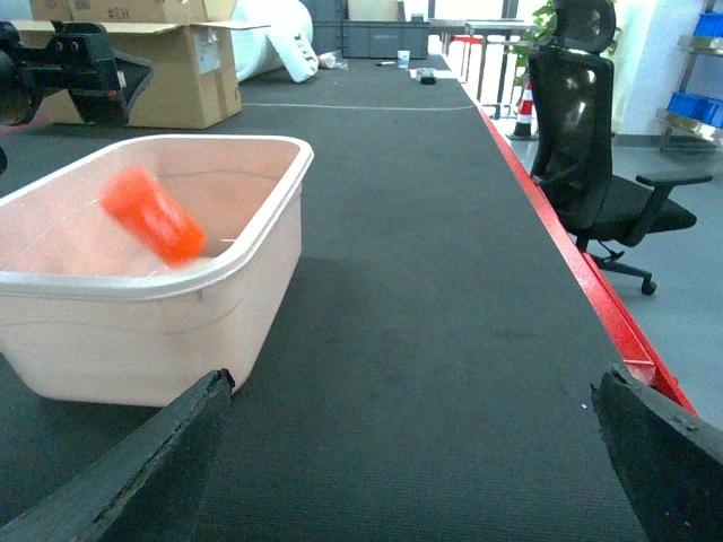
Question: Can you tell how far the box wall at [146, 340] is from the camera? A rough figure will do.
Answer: 12 inches

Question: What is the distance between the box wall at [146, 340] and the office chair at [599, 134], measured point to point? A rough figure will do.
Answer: 61 inches

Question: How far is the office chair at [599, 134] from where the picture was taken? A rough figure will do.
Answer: 57 inches

